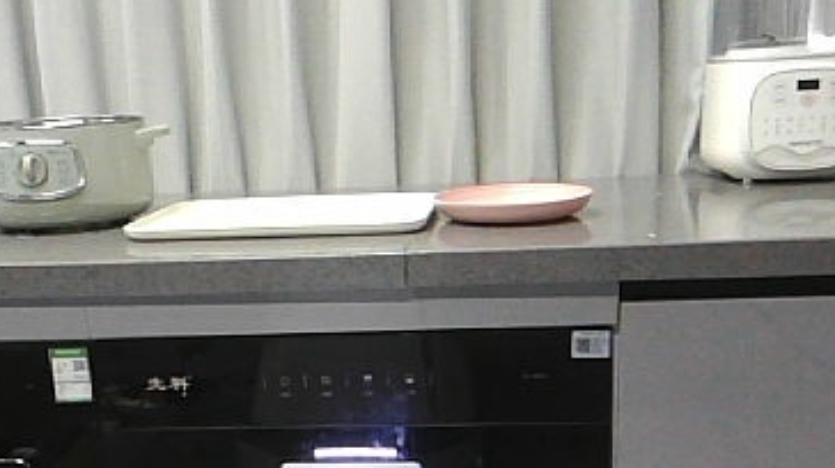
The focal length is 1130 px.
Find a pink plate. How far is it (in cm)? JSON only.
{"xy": [494, 203], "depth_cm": 133.7}
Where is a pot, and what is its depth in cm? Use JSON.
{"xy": [35, 173], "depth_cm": 142.9}
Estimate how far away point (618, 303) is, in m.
1.222
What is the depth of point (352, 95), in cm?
179.5
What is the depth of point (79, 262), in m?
1.265
